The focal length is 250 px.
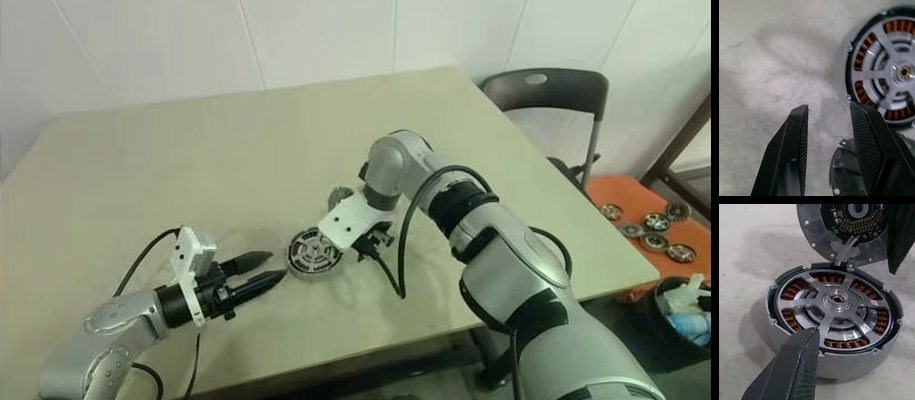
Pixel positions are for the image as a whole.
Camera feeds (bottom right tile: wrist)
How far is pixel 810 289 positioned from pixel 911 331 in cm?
9.5

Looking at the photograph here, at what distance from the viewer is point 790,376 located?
0.225 ft

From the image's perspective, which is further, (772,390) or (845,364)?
(845,364)

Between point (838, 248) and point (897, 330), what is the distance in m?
0.08

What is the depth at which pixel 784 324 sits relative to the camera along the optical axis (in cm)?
15.6

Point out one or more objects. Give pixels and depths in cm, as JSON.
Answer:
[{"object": "lid", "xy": [833, 210], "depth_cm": 18.5}, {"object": "motor housing", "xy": [833, 361], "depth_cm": 14.2}, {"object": "spoked rotor", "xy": [835, 301], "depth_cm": 17.6}]

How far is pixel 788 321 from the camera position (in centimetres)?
15.9

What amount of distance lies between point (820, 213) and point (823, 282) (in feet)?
0.17

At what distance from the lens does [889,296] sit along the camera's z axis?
0.614 feet

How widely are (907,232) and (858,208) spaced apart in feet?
0.14

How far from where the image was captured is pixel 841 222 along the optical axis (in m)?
0.19

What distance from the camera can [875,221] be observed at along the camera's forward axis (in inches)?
7.28

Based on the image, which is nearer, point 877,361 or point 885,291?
point 877,361

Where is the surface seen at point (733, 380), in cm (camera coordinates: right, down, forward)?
(-4.9, 4.7, 15.4)

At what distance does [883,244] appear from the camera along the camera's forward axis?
0.631ft

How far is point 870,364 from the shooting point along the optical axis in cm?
15.0

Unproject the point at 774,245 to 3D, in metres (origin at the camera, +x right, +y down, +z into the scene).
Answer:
(-0.044, -0.060, 0.276)

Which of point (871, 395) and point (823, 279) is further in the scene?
point (823, 279)
